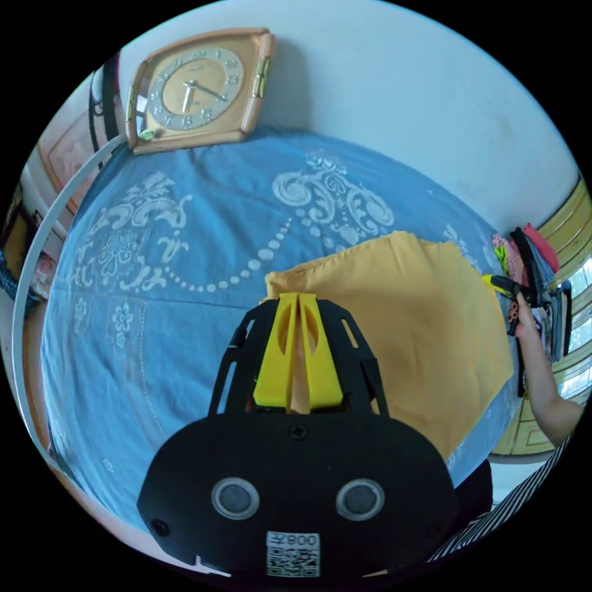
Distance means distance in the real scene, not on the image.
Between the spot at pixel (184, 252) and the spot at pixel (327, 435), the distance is 10.3 inches.
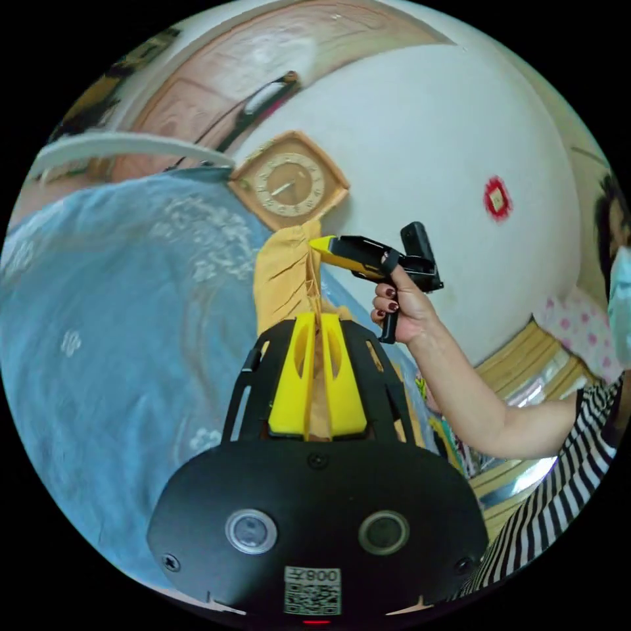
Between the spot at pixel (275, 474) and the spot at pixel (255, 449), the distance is 0.4 inches.
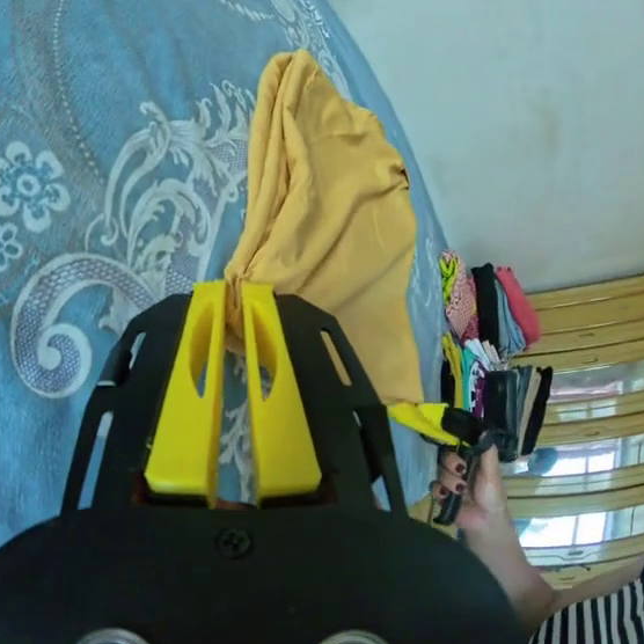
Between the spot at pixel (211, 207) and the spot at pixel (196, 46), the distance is 6.0 inches.
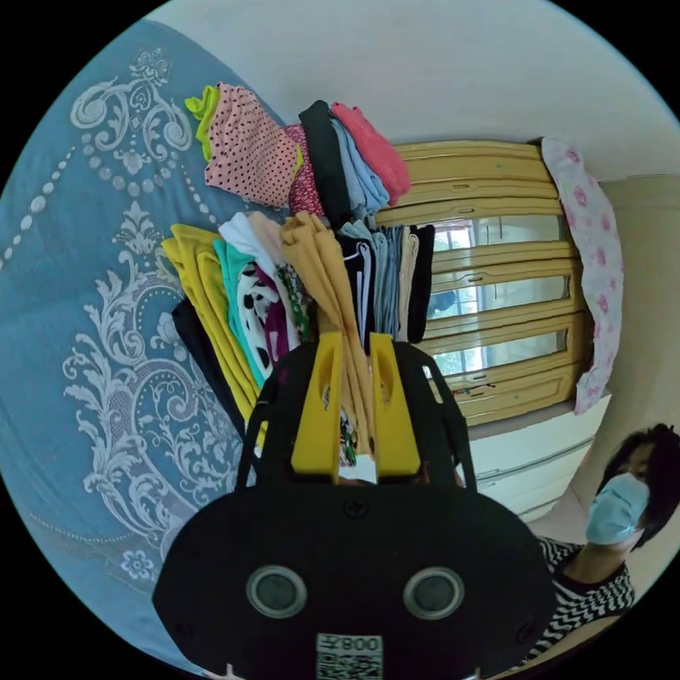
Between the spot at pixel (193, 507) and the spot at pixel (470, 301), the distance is 55.9 inches.
